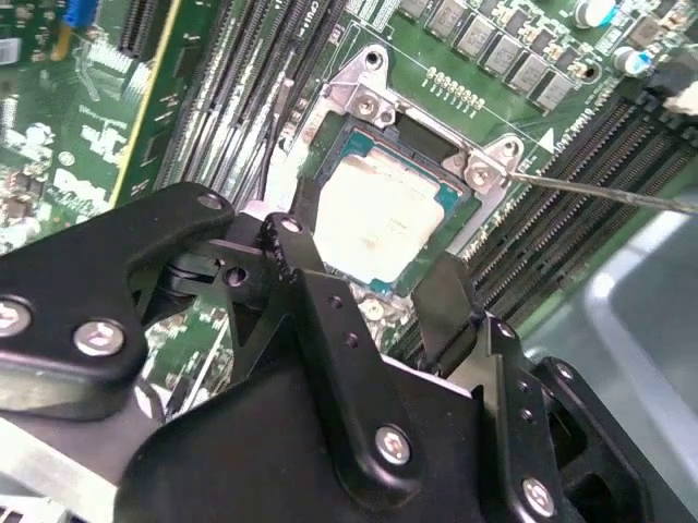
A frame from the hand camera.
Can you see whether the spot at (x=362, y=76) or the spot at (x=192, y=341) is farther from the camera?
That would be the spot at (x=192, y=341).
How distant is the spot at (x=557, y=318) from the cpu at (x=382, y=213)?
I get 9.2 cm.
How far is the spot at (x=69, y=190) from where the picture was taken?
17.1 cm from the camera.
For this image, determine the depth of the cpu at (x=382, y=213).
The camera is 15.9 cm from the cpu at (x=382, y=213).
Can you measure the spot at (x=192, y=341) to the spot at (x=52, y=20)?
Around 14.0 cm.
